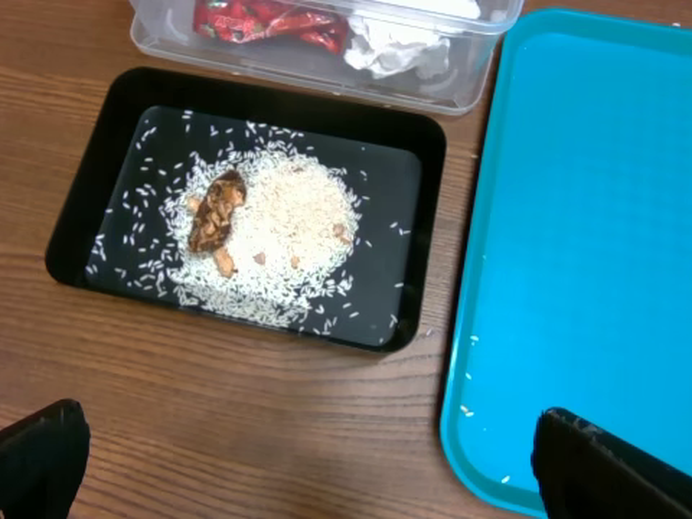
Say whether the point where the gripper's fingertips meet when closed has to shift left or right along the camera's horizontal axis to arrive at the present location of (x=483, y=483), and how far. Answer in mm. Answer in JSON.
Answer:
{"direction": "right", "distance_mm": 100}

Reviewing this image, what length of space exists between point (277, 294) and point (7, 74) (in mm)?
327

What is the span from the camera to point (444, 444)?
1.059 ft

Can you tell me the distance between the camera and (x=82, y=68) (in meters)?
0.41

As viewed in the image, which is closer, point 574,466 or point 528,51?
point 574,466

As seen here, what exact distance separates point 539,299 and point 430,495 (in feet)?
0.54

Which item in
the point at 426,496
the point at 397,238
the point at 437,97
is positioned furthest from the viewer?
the point at 437,97

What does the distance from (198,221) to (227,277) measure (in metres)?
0.05

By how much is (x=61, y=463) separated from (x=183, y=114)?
364mm

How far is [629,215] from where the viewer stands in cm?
38.6

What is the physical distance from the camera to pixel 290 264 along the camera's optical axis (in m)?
0.36

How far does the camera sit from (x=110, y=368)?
33.7 centimetres

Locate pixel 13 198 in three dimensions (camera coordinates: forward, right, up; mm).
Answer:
(371, -278, 51)

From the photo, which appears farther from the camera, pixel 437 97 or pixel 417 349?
pixel 437 97

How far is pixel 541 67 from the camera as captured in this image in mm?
423

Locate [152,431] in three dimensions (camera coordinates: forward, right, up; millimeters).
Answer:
(326, -139, -124)

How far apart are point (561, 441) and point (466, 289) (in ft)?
0.89

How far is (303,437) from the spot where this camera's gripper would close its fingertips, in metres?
0.25

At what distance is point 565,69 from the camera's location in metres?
0.42

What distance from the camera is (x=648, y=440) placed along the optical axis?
0.34m

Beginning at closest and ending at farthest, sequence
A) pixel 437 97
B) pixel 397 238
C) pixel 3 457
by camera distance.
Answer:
pixel 3 457 → pixel 397 238 → pixel 437 97

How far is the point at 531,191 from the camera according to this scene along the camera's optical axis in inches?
15.32

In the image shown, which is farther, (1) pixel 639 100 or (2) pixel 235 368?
(1) pixel 639 100

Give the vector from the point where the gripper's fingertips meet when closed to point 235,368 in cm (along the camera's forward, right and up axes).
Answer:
(24.6, -7.4, -4.6)

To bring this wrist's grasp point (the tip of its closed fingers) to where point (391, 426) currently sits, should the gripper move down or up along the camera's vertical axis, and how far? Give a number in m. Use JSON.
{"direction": "down", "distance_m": 0.084}

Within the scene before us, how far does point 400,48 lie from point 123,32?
25.8 centimetres

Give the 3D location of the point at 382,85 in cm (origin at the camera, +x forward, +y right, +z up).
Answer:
(40.2, 3.1, 14.8)
